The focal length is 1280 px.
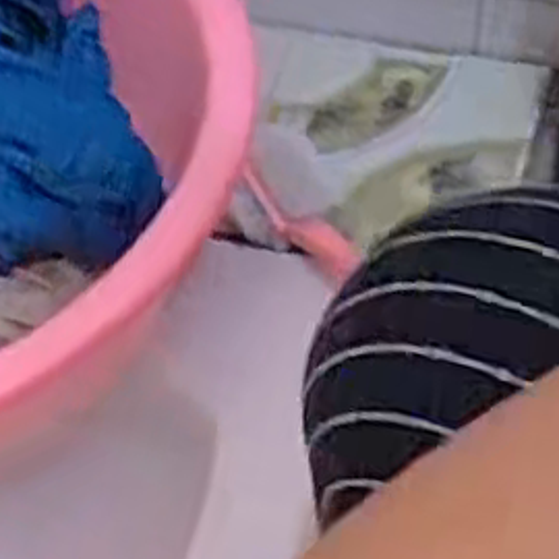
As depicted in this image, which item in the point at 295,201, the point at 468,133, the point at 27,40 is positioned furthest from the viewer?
the point at 468,133

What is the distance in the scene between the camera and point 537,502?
221 millimetres

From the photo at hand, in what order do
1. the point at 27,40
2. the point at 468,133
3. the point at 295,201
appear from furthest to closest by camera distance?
the point at 468,133 > the point at 295,201 > the point at 27,40

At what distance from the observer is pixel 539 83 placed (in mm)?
733

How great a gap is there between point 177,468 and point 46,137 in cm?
20.9

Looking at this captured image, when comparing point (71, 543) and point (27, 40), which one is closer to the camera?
point (27, 40)

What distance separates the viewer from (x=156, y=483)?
2.242ft

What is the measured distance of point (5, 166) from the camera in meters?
0.563

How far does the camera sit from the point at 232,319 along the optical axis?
26.55 inches

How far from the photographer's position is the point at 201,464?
0.682m

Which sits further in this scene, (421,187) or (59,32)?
(421,187)

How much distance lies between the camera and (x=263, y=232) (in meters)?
0.656

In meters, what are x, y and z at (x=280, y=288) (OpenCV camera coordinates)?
(0.001, 0.005, 0.670)

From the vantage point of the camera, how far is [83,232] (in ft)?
1.904

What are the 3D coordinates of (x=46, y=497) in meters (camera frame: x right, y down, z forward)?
(-0.124, 0.117, 0.683)

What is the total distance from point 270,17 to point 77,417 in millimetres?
277

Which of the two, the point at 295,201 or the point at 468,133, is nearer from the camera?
the point at 295,201

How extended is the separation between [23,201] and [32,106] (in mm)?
42

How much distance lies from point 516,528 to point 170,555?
491 mm

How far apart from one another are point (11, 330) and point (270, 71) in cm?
30.5

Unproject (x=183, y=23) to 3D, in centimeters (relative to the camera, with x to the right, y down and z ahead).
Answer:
(-4.7, -12.4, 62.6)

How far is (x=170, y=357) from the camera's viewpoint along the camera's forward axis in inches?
26.59

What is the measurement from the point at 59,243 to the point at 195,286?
0.104 m
